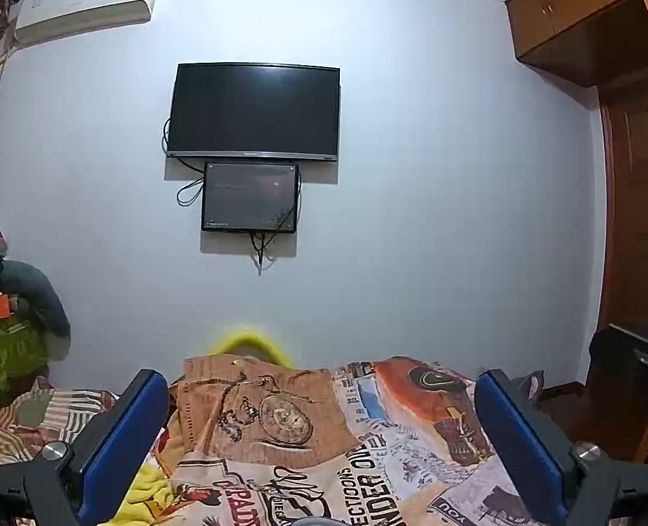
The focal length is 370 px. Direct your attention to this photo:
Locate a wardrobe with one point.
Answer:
(644, 241)

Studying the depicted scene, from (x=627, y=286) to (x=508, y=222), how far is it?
35.03 inches

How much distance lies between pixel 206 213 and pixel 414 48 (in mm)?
1322

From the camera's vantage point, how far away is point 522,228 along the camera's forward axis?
1.784m

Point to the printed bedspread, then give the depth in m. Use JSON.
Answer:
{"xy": [380, 481], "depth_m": 0.504}

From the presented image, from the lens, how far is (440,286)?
5.671 ft

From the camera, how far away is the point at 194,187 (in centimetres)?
151.5

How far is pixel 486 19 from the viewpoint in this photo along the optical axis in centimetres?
166.7

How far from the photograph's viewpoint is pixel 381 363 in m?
1.039

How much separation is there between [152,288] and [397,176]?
122.6cm

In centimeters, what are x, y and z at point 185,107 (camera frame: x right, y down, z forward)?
(-59.3, -67.4, 140.6)

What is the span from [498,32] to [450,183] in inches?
42.10

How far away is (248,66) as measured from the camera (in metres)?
1.437

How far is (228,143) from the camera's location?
145.0 cm

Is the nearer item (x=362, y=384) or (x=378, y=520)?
(x=378, y=520)

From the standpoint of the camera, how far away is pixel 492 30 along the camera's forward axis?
1679 millimetres

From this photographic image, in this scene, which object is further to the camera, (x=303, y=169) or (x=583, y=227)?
(x=583, y=227)

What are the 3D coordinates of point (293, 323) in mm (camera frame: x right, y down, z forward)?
(-136, 271, 1629)

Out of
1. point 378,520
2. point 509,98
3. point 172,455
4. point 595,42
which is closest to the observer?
point 378,520
